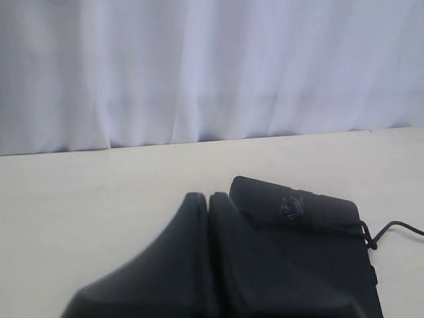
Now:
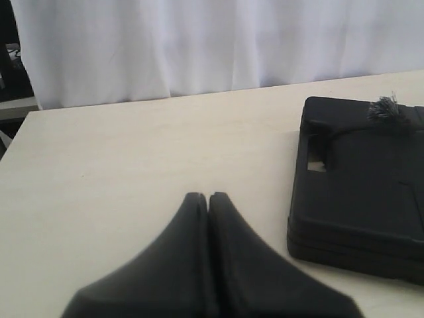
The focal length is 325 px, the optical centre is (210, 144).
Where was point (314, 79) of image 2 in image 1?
[247, 135]
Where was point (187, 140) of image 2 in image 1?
[123, 205]
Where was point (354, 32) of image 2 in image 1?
[283, 100]
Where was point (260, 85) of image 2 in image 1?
[198, 139]
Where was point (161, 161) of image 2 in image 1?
[96, 232]
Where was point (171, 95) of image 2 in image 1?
[112, 146]
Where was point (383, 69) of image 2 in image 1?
[305, 130]
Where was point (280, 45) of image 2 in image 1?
[218, 107]
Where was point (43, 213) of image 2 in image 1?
out of view
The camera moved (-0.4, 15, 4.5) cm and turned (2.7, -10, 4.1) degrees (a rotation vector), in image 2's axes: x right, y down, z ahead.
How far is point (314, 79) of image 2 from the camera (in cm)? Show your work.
In image 1: (247, 135)
Lens distortion: small
With the camera's turn undone = (247, 135) rotated by (-2.7, 10, -4.1) degrees = (306, 145)
Disparity in y = 145 − 79 = 66 px
Pixels from centre = 145 − 144 = 1 px
Depth = (focal length × move down − pixels from centre × move ahead) / disparity = (325 × 15 − 1 × 4.5) / 66 = (4875 − 4.5) / 66 = 4870.5 / 66 = 73.8 cm
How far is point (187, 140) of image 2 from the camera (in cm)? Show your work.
In image 1: (123, 205)
Lens distortion: small
With the camera's turn undone = (123, 205) rotated by (-2.7, 10, -4.1) degrees = (186, 223)
Disparity in y = 223 − 140 = 83 px
Pixels from centre = 223 − 144 = 79 px
Depth = (focal length × move down − pixels from centre × move ahead) / disparity = (325 × 15 − 79 × 4.5) / 83 = (4875 − 355.5) / 83 = 4519.5 / 83 = 54.5 cm
